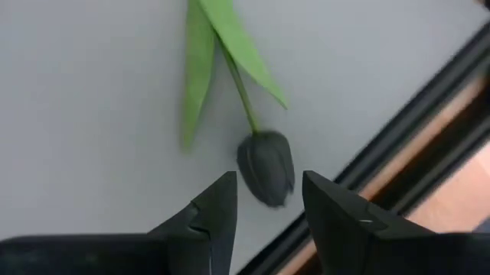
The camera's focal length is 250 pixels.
Q: tcp to the dark tulip along the approach axis, how far
a. 3.3 cm b. 2.2 cm
A: a.
Q: how far left right up down to get on the green stem
a. left 1.9 cm / down 4.7 cm b. left 1.9 cm / up 4.7 cm
A: b.
Q: How far forward is the green stem, measured from the fingertips along where the gripper points?
a. 3.5 cm b. 6.9 cm c. 4.9 cm d. 2.5 cm
A: c.
